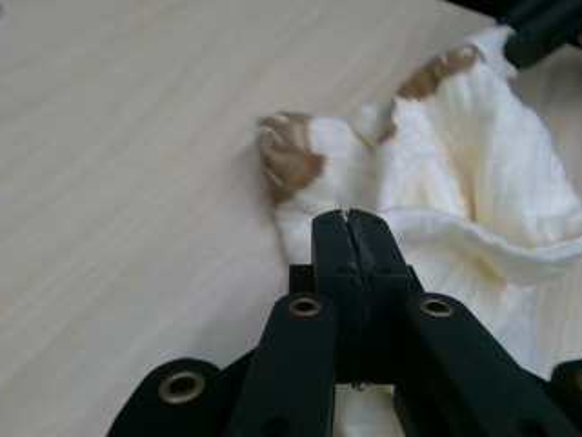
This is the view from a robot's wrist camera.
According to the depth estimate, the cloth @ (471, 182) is 15cm from the camera.
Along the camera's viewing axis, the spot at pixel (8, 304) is 15cm out.
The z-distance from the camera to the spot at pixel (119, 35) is 26cm.
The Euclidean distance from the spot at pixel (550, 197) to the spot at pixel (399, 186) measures 5cm.
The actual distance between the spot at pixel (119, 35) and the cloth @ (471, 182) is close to 24cm.
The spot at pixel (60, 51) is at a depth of 25cm.
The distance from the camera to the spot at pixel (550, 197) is 14cm.
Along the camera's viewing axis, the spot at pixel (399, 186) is 15cm out.
